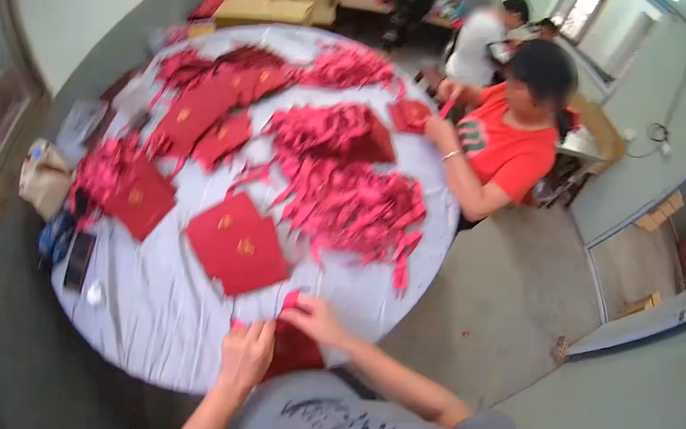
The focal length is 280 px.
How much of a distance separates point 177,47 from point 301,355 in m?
1.244

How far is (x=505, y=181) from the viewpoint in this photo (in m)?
0.729

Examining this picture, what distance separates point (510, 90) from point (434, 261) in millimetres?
631

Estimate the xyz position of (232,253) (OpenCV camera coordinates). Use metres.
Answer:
(-0.216, 0.075, 0.508)

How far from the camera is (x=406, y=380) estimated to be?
13.85 inches

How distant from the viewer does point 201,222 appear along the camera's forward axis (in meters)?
0.538

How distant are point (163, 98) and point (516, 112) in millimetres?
1162

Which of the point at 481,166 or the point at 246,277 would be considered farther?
the point at 481,166

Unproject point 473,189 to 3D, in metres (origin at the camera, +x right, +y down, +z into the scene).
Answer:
(0.355, -0.071, 0.697)

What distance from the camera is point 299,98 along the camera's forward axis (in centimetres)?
81.3

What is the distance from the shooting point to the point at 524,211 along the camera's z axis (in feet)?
6.304

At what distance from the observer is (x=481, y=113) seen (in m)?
0.800

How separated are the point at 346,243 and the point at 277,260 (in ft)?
0.496

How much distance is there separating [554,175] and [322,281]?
6.546 ft

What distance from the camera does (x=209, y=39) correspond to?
93.3 centimetres

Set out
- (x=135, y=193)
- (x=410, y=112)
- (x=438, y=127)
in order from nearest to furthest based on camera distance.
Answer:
1. (x=135, y=193)
2. (x=438, y=127)
3. (x=410, y=112)

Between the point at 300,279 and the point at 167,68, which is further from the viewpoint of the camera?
the point at 167,68

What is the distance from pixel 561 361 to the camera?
4.256ft

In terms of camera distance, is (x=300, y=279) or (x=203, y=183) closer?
(x=300, y=279)

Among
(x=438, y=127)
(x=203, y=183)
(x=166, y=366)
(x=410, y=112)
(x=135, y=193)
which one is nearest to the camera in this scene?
(x=166, y=366)

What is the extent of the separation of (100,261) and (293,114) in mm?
625

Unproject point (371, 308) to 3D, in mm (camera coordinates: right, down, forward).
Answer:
(60, 193, 543)

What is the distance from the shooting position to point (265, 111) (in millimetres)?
764
